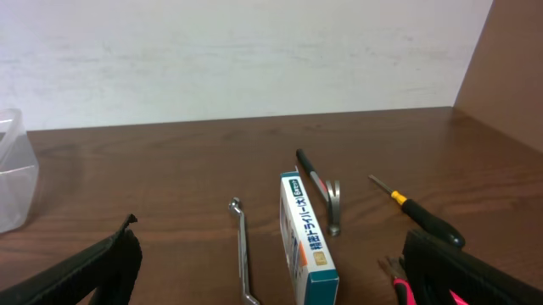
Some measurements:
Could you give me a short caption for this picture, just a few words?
Hand tools and a carton on a brown table
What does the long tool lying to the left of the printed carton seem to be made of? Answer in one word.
Metal
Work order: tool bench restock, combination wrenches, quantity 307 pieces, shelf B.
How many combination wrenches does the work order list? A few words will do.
307 pieces
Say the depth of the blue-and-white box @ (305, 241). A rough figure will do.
About 217 millimetres.
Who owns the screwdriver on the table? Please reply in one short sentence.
I can't tell from the photo who owns it.
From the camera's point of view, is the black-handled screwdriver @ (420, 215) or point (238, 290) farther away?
The black-handled screwdriver @ (420, 215).
